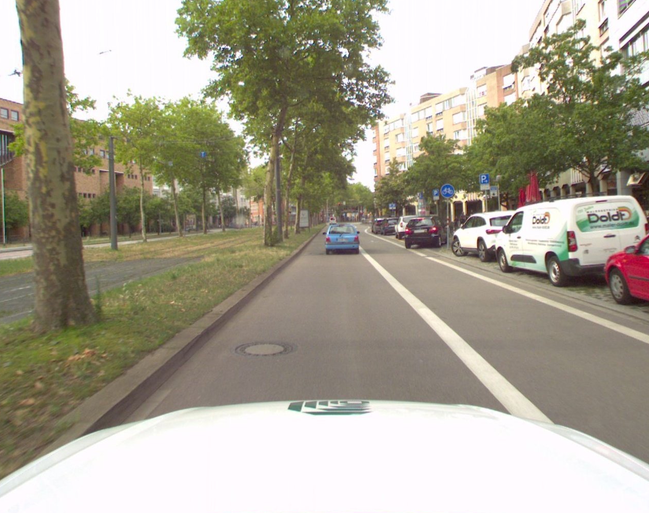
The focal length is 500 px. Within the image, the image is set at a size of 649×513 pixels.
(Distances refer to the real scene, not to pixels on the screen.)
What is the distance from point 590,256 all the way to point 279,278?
23.8ft

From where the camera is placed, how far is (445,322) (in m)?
7.15

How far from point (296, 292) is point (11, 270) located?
14.3 m

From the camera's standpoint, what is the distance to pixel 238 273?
12.7 metres

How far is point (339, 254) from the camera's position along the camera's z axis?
22954mm

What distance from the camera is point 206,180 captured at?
57.0 meters

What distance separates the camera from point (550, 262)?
10811 mm

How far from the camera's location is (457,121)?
76.5m

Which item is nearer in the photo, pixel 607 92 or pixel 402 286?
pixel 402 286

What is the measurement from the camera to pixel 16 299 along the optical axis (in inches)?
464

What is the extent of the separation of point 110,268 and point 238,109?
36.4 ft

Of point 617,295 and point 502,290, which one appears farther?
point 502,290

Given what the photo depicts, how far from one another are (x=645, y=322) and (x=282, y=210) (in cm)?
2976

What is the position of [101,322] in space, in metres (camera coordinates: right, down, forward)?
(-2.76, 0.79, 6.22)

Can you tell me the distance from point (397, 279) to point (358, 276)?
1.22 m

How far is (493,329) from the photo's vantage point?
6608 mm

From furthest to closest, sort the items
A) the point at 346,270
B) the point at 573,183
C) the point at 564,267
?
the point at 573,183 > the point at 346,270 > the point at 564,267

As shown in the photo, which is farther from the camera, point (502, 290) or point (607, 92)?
point (607, 92)

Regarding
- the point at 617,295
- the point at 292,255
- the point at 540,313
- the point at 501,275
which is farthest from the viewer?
the point at 292,255

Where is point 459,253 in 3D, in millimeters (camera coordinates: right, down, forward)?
(5188, -146, 19241)

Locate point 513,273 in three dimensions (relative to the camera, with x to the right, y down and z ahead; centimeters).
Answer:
(488, 40, 1303)

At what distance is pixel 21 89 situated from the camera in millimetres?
5605

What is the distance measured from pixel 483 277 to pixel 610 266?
4.04m
